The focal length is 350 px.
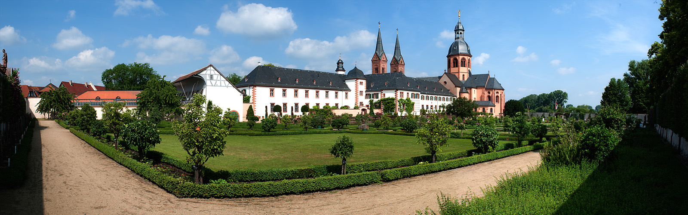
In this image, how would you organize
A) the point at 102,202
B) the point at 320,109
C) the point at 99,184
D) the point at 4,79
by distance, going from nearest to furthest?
1. the point at 102,202
2. the point at 99,184
3. the point at 4,79
4. the point at 320,109

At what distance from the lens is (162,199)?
35.6 feet

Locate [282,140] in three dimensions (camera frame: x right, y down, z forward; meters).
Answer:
(-5.06, 2.70, 29.03)

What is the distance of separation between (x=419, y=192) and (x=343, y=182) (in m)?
2.70

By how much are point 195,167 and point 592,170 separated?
45.8 ft

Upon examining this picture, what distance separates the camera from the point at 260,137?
31.6 metres

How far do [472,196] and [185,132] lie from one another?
9576 millimetres

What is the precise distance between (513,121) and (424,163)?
17.2m

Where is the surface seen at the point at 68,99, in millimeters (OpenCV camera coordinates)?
(-37269, -1018, 47875)

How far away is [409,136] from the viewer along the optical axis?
1321 inches

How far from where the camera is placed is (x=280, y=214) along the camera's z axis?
9648 mm

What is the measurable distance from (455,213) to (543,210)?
231 cm

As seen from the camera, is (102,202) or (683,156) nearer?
(102,202)

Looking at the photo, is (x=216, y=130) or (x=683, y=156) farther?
(x=683, y=156)

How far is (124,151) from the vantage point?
19.1m

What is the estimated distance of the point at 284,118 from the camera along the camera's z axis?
39625 millimetres

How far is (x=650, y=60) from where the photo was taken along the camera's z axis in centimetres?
2934

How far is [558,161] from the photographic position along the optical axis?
46.2 ft

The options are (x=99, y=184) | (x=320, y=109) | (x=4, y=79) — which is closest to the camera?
(x=99, y=184)

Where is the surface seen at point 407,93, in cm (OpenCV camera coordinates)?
(1231, -280, 6869)

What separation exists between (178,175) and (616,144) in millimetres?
16940

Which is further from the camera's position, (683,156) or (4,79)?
(4,79)

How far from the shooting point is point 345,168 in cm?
1416
